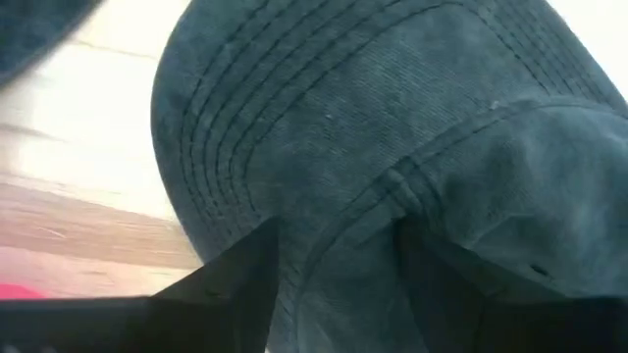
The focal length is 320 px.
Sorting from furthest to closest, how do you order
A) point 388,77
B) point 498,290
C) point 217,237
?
1. point 217,237
2. point 388,77
3. point 498,290

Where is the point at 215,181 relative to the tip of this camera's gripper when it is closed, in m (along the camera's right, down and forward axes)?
(-0.044, -0.017, 0.000)

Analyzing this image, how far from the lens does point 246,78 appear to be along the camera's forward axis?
0.099m

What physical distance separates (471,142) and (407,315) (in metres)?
0.060

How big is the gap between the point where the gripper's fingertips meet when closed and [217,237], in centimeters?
4.6

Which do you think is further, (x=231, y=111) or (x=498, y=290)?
(x=231, y=111)

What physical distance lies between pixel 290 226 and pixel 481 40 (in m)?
0.087

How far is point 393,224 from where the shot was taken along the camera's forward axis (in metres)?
0.100

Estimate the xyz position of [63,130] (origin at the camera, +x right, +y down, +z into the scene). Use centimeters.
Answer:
(-10.8, -2.1, 13.7)

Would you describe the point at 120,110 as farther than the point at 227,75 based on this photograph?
Yes

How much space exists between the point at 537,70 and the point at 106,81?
0.167 metres

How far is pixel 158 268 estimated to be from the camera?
0.483ft

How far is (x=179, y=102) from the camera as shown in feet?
0.340

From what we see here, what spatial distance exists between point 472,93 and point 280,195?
7.0 centimetres

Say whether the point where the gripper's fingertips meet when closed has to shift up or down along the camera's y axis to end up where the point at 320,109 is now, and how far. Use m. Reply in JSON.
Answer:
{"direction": "up", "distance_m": 0.040}

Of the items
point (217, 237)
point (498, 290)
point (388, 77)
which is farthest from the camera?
point (217, 237)

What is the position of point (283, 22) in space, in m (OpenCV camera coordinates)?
(-0.009, -0.048, 0.097)

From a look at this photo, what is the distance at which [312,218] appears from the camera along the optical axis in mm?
104

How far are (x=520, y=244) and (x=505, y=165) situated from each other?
0.097 ft

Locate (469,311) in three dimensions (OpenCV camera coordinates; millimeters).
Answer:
(33, 28, 65)

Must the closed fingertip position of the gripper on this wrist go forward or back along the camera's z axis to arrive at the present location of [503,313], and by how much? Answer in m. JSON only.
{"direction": "back", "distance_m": 0.054}

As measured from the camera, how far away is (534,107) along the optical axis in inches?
4.12

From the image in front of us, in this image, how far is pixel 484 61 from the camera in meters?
0.103

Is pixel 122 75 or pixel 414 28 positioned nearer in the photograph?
pixel 414 28

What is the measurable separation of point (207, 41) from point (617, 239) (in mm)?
162

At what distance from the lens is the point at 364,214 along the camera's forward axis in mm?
99

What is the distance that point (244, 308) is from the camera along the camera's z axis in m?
0.065
